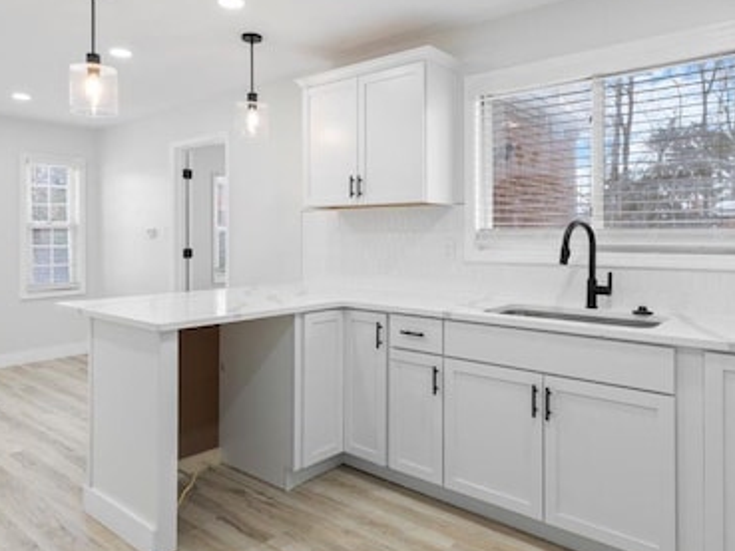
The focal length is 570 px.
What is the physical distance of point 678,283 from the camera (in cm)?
264

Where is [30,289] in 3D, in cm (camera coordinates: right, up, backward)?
(-344, -13, -581)

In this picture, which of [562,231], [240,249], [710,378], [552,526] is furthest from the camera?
[240,249]

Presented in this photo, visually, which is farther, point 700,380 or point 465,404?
point 465,404

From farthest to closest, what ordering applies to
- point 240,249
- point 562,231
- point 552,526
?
point 240,249 → point 562,231 → point 552,526

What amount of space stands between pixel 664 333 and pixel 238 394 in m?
2.18

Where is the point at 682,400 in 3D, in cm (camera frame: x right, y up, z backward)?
(113, -45, -213)

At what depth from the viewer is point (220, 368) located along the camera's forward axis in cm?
343

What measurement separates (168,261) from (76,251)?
1393 millimetres

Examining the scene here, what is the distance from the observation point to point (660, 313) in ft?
8.69

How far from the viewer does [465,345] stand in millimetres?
2690

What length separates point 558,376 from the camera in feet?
7.88

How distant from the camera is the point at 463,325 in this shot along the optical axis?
8.84ft

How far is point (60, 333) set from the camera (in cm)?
601

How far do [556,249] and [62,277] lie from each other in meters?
5.30

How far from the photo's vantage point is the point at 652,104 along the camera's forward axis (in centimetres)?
274

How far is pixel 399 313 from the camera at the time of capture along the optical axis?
2925 millimetres

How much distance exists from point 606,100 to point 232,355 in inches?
95.4

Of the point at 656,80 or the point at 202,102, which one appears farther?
the point at 202,102

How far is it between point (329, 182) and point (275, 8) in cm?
107

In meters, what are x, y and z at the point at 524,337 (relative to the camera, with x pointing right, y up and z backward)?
(0.67, -0.26, -2.50)

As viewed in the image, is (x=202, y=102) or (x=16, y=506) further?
(x=202, y=102)

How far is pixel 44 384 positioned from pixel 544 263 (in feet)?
14.2
